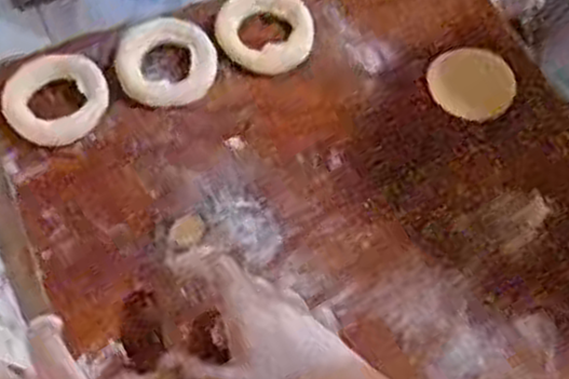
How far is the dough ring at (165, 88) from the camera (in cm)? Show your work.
Endpoints: (113, 62), (218, 62)
Physical size ≈ 8.4 cm
Size in the image = 218 − 113 = 105 px
Focal length ≈ 840 px
Distance from the camera = focal length × physical size ÷ size in the image = 840 × 8.4 ÷ 105 = 67.2 cm
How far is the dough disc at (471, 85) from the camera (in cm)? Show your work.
Endpoints: (426, 85), (517, 85)
Physical size ≈ 7.2 cm
Size in the image = 517 − 426 = 91 px
Distance from the camera = focal length × physical size ÷ size in the image = 840 × 7.2 ÷ 91 = 66.5 cm
